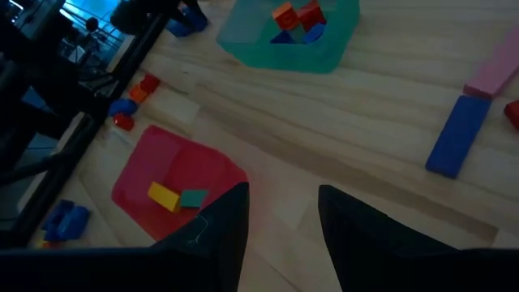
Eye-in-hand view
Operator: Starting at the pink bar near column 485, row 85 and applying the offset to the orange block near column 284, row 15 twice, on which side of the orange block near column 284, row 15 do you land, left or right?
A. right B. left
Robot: B. left
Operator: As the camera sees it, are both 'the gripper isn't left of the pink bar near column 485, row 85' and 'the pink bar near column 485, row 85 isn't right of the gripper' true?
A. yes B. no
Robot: B. no
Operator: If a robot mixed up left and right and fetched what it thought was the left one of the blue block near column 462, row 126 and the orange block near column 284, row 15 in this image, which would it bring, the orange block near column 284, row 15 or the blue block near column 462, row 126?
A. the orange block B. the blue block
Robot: B. the blue block
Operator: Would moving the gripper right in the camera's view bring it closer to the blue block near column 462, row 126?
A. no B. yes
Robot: B. yes
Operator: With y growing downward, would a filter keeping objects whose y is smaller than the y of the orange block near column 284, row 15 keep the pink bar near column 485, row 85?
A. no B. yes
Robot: A. no
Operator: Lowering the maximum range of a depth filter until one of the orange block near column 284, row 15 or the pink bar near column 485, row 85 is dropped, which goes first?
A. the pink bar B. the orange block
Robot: B. the orange block
